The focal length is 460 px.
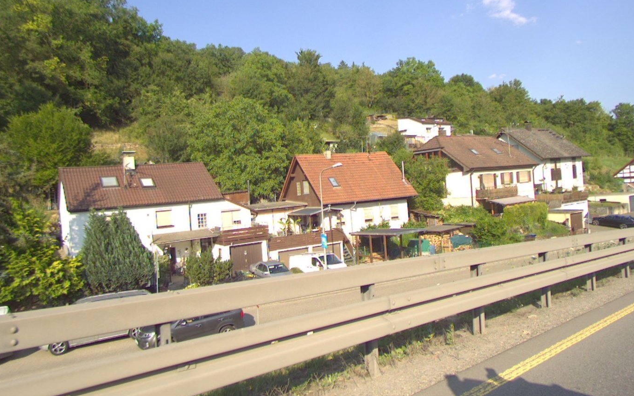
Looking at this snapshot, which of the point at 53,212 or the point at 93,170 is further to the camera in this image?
the point at 53,212

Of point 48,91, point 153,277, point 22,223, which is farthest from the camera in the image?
point 48,91

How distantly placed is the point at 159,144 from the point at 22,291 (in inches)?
1067

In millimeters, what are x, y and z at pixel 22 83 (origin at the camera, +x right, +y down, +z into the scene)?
(-32341, -12157, 48104)

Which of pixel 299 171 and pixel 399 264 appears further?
pixel 299 171

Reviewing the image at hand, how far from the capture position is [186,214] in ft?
109

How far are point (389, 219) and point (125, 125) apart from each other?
40.4 m

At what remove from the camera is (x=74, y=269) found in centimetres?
2108

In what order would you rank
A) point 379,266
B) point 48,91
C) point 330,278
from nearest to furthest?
point 330,278 < point 379,266 < point 48,91

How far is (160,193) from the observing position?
32737 mm

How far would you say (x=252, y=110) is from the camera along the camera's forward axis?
47600 millimetres

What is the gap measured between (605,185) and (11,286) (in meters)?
84.5

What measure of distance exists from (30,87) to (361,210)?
38.5 meters

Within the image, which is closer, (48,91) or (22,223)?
(22,223)

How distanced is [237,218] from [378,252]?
1195 centimetres

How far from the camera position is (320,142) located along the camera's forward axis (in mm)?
52730

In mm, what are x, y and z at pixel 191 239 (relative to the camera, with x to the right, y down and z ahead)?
(-9294, 2944, 33480)

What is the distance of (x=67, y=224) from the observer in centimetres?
3014

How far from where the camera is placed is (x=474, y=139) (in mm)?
53916

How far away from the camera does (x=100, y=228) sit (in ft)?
73.9

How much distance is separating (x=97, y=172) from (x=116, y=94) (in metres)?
35.5

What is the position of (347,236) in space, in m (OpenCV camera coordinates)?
(2.53, 3.15, 39.21)

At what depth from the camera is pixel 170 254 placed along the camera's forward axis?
35892 millimetres
